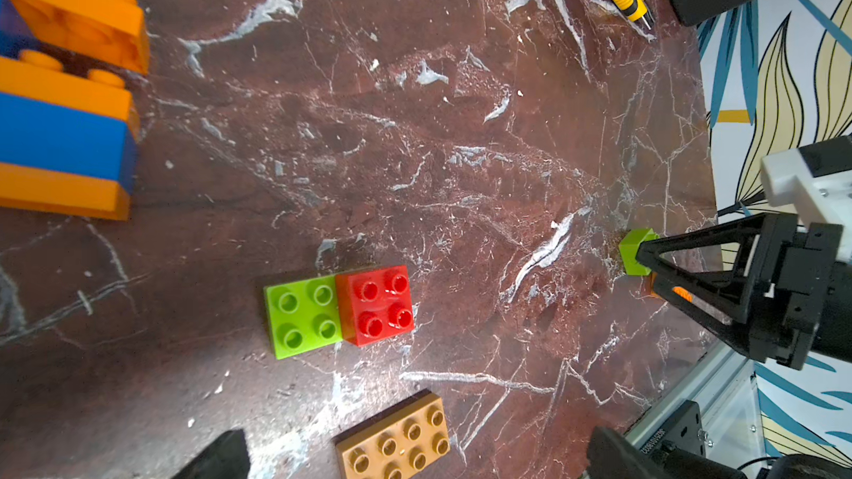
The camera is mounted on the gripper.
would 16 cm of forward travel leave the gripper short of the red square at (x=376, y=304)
no
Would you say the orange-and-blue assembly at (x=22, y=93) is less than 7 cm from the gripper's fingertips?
no
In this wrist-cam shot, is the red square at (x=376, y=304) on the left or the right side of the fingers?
left
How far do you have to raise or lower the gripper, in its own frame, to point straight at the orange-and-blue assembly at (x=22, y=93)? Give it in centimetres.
up 7.8
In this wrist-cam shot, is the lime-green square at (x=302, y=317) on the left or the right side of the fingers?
left
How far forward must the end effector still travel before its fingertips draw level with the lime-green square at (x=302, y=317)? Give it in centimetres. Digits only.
7.2
